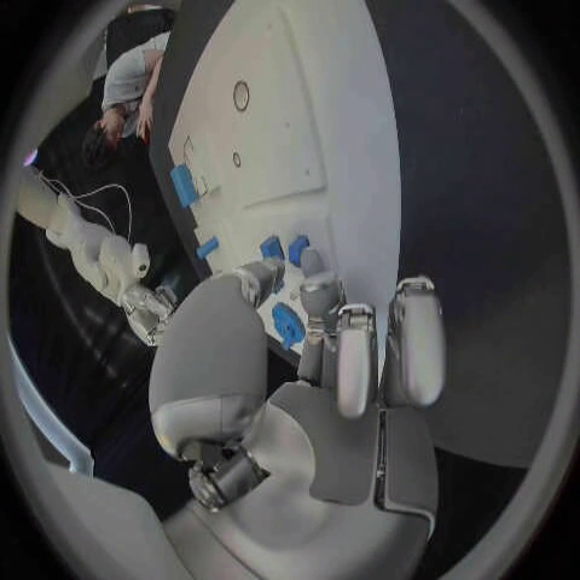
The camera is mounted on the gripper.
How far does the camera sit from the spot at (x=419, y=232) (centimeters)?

Roughly 8.5 centimeters from the viewpoint.

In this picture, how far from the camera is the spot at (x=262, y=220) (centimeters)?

16.8 centimeters or so.

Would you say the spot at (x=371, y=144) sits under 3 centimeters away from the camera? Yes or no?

No.

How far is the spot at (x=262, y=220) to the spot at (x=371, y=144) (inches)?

Around 4.8 inches, point to point.

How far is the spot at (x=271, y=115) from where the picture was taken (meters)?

About 0.095 meters from the camera.

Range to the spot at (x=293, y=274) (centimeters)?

Approximately 18.6 centimeters.

